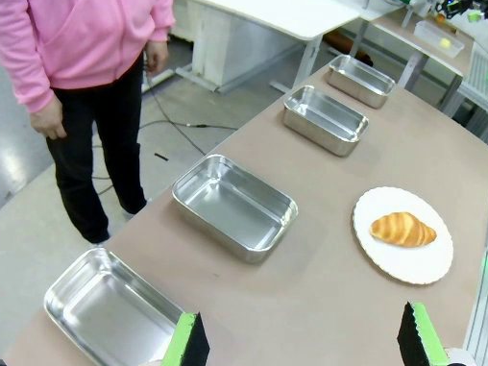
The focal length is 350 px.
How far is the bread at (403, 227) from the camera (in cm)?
66.0
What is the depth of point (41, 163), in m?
1.57
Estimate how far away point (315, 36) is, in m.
1.12
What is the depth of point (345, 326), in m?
0.52
